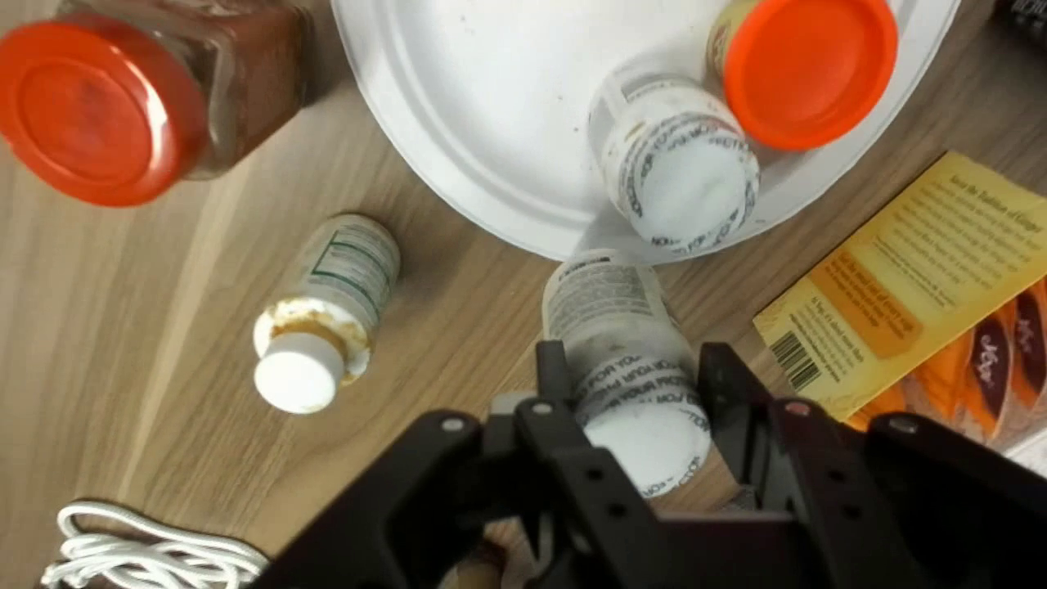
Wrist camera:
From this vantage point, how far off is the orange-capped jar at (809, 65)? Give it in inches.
roughly 7 in

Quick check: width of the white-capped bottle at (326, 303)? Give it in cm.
roughly 3 cm

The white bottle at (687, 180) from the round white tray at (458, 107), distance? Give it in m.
roughly 0.10 m

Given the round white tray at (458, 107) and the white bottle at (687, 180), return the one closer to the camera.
the white bottle

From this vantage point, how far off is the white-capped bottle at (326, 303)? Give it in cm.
roughly 21 cm

